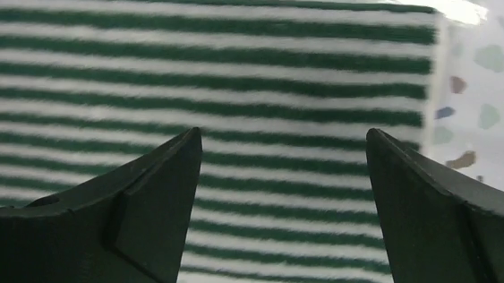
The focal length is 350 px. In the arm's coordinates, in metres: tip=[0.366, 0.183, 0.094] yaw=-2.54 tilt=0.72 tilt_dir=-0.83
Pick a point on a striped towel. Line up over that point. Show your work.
Striped towel: at (103, 75)
Going straight down, the gripper lands at: (298, 104)
Offset right in the image ≈ -0.132 m
Offset up in the image ≈ 0.016 m
Image right, in the arm's axes = (cos(yaw), sin(yaw)) = (cos(-2.54), sin(-2.54)) = (-0.824, -0.566)
Image up, in the arm's axes = (-sin(yaw), cos(yaw)) = (0.566, -0.824)
Move = offset right × image right + offset up × image up = -0.132 × (-0.824, -0.566) + 0.016 × (0.566, -0.824) = (0.118, 0.062) m
Goal = tip + move = (0.366, 0.183) + (0.118, 0.062) = (0.484, 0.245) m
Length of the move = √(0.118² + 0.062²) = 0.133 m
Already lined up (within 0.02 m)? 0.133 ≥ 0.02, so no
